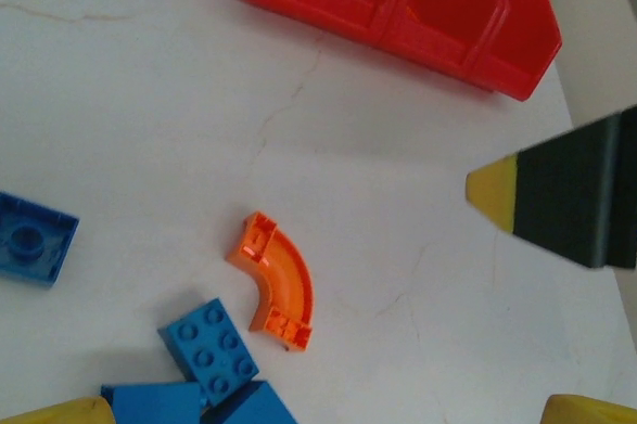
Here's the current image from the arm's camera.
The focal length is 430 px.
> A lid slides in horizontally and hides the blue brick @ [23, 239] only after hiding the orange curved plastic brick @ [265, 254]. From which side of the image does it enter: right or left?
right
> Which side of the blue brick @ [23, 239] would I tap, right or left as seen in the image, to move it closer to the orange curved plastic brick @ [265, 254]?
left
